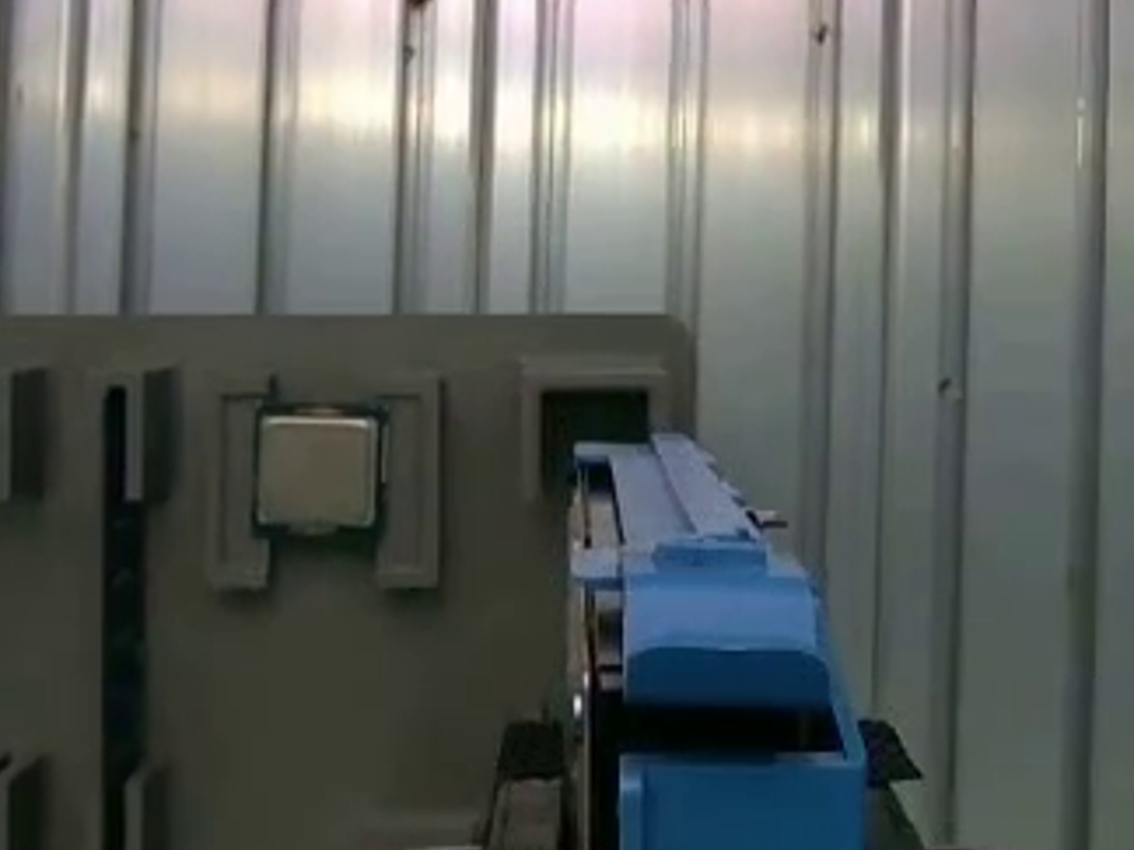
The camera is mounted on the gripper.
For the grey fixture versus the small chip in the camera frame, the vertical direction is down.
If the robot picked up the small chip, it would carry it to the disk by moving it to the right in the frame.
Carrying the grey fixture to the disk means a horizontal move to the right in the frame.
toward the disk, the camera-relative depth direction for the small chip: closer
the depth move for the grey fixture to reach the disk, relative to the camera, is closer
